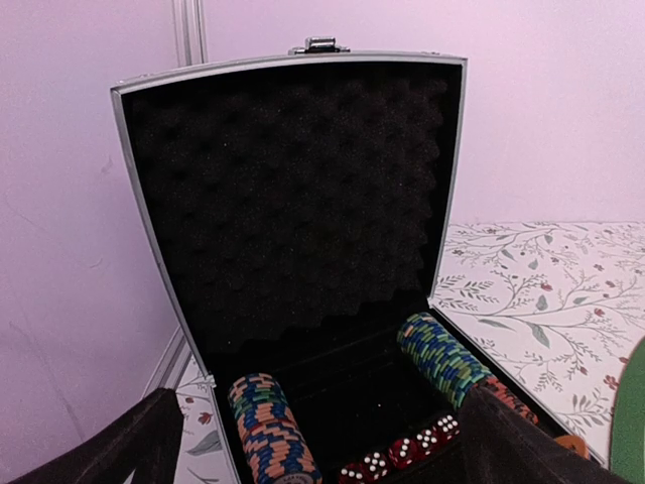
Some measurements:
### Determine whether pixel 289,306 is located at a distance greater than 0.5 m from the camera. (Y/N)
N

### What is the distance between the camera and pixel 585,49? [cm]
Around 35.3 cm

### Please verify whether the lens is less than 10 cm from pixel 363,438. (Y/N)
N

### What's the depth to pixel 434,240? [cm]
Around 26.3 cm

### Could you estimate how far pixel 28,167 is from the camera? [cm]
Around 17.7 cm

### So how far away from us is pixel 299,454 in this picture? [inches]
Around 6.8 in

